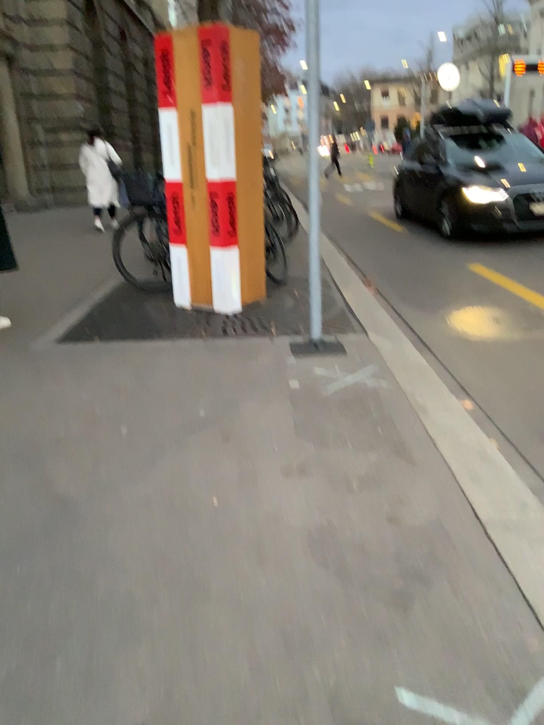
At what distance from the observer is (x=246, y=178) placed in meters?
4.61

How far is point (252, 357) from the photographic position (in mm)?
3664

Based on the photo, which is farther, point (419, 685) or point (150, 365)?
point (150, 365)

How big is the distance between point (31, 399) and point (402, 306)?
2.98 metres

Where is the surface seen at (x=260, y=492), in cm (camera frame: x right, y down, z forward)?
(-4, 50, 218)

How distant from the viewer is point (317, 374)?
336 cm

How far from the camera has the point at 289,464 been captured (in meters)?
2.38

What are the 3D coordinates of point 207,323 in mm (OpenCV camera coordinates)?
(-475, -235, 4465)

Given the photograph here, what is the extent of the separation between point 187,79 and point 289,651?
155 inches

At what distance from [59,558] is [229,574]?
0.54 m

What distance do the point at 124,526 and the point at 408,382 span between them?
1.81 metres

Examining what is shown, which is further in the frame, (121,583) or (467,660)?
(121,583)

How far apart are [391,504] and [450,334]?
7.93ft

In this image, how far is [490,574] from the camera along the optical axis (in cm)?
175

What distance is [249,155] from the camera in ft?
15.0

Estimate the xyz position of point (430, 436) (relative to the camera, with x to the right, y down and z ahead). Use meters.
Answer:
(0.69, 0.35, 2.59)

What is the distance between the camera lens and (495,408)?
121 inches

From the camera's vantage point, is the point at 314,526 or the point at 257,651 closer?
the point at 257,651

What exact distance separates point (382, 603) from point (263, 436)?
108 cm

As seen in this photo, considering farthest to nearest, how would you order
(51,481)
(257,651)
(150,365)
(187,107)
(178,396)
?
(187,107) → (150,365) → (178,396) → (51,481) → (257,651)

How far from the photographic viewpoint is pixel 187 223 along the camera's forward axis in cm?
459

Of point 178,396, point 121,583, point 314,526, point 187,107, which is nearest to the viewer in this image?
point 121,583

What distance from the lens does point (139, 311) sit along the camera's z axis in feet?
15.7
